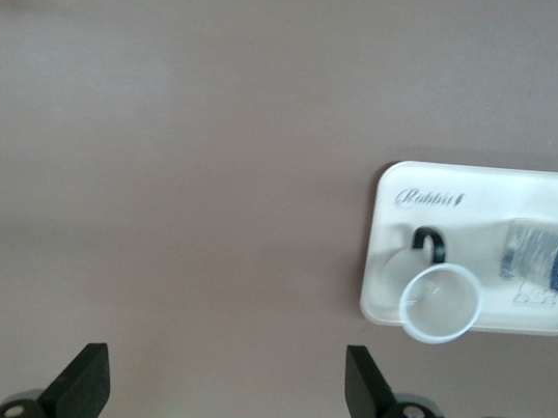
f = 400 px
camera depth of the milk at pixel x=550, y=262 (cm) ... 45.2
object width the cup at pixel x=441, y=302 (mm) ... 120
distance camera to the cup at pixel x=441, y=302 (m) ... 0.529
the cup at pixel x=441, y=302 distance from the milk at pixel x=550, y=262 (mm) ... 132
